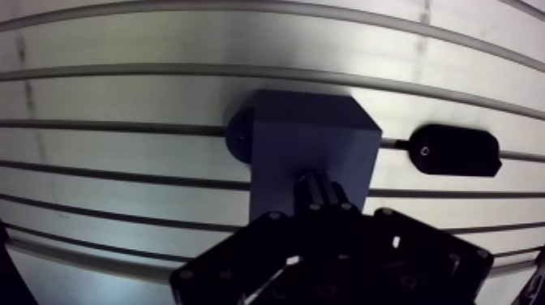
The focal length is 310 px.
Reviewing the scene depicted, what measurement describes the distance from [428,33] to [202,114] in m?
0.195

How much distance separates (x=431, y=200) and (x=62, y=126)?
367 millimetres

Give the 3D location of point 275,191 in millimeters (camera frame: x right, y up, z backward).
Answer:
(9, -21, -187)

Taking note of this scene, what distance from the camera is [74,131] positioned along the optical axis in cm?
24.9

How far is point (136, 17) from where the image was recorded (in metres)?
0.205

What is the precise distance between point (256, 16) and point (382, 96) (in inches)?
4.53

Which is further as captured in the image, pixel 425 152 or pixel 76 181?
pixel 76 181

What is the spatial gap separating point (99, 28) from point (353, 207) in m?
0.223

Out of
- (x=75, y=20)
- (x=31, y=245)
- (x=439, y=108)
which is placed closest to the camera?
(x=75, y=20)

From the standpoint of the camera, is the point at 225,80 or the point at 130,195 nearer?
the point at 225,80

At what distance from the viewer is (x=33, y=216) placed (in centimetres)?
30.0

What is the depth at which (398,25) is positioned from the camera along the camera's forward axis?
0.209 metres

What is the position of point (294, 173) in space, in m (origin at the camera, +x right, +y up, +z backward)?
(0.020, -0.011, -0.183)

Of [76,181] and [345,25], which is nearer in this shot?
[345,25]

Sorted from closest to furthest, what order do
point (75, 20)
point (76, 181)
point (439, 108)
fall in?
1. point (75, 20)
2. point (439, 108)
3. point (76, 181)

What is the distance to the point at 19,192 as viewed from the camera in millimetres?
285

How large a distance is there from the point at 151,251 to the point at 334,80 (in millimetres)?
253

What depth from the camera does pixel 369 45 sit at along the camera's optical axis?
0.213 m

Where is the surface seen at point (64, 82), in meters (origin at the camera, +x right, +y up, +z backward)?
(-0.172, 0.064, -0.228)

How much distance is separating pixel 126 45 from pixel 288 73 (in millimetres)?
128

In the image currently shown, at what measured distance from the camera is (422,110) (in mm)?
235

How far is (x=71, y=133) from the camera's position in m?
0.250

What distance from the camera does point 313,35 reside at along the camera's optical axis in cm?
21.2
